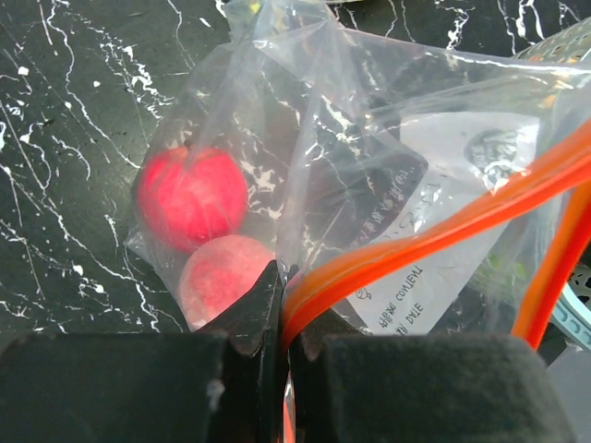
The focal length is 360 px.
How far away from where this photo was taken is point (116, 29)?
0.28m

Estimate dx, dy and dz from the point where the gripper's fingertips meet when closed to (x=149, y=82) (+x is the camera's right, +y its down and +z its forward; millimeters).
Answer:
(-112, -134, 143)

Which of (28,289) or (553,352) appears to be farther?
(553,352)

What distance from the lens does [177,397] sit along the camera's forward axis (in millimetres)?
30

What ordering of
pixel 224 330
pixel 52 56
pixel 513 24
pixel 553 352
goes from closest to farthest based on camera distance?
1. pixel 224 330
2. pixel 52 56
3. pixel 513 24
4. pixel 553 352

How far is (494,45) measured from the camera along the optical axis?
0.40m

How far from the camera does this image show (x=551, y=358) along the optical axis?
471 millimetres

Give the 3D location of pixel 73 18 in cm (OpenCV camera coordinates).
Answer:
(-16.4, -15.6, 27.2)

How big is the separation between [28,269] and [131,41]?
7.72 inches

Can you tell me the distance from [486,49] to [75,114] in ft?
1.37

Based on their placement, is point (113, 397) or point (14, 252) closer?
point (113, 397)

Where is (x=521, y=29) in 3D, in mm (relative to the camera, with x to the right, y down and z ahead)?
(267, -224, 411)

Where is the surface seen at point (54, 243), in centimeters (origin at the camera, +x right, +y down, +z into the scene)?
(-18.2, 1.5, 27.9)

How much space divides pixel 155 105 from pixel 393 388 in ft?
1.02

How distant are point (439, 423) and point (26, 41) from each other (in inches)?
13.62

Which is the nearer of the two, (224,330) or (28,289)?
(224,330)

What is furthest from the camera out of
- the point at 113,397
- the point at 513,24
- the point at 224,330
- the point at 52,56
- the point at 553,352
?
the point at 553,352

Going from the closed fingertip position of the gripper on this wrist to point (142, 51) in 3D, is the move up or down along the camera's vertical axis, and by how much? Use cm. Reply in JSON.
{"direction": "up", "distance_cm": 15.8}

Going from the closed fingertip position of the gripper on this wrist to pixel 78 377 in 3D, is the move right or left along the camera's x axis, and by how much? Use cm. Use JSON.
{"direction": "left", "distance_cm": 1.6}

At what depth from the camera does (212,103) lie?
0.31 metres

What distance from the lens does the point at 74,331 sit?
28.8 cm

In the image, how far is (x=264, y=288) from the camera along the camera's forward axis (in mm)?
112

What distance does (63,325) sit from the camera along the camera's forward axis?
28.5 centimetres

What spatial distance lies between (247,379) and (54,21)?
0.33 meters

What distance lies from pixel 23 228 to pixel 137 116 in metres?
0.12

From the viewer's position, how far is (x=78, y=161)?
28.0cm

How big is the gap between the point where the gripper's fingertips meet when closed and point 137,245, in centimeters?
19.2
